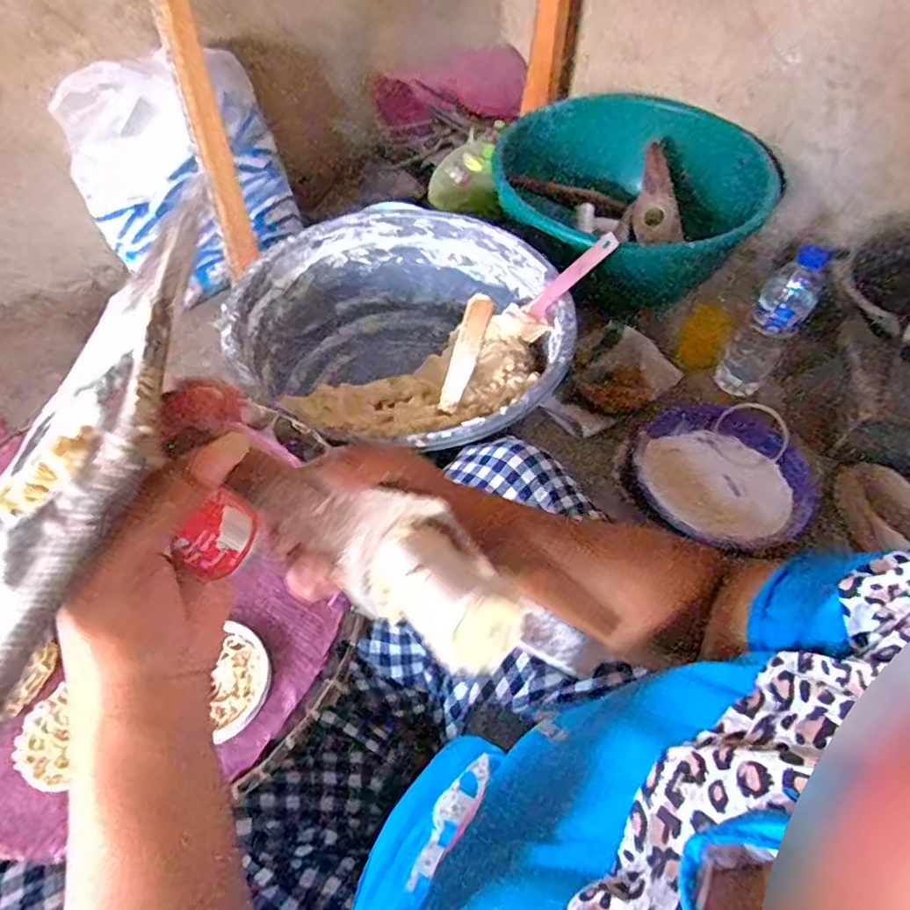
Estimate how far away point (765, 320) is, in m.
0.816
